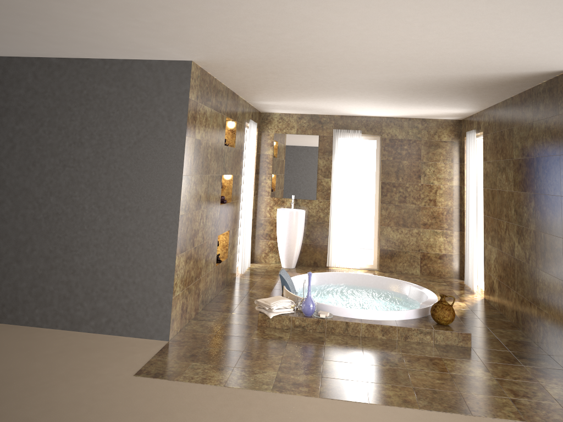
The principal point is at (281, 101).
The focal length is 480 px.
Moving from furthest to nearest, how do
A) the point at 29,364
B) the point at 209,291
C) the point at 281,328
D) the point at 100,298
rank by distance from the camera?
the point at 209,291 → the point at 281,328 → the point at 100,298 → the point at 29,364

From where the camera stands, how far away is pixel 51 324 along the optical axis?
4.28m

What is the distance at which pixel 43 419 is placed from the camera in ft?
9.15

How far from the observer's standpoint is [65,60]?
4.65 m

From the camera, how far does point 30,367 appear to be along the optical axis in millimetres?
3471

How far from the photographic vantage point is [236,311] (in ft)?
16.7

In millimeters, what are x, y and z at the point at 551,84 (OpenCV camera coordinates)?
(2513, -163, 4428)

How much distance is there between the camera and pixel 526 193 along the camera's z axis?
16.2ft

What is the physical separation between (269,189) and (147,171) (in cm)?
387

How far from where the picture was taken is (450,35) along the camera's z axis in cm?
328

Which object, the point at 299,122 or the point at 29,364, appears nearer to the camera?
the point at 29,364

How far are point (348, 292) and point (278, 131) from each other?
3.06 metres

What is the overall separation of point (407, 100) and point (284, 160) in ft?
8.82

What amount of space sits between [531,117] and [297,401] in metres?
3.51

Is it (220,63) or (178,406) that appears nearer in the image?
(178,406)

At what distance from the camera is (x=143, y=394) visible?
3151 mm

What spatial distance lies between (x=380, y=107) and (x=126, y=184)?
12.6 ft

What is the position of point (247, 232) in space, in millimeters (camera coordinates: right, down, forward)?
(-514, 1960, 7108)

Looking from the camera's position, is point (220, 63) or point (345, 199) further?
point (345, 199)

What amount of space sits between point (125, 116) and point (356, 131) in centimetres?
442

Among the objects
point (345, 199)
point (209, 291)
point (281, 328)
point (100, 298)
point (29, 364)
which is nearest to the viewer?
point (29, 364)

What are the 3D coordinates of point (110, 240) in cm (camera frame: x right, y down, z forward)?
(-155, 127, 432)

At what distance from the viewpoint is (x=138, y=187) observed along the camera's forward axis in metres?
4.37
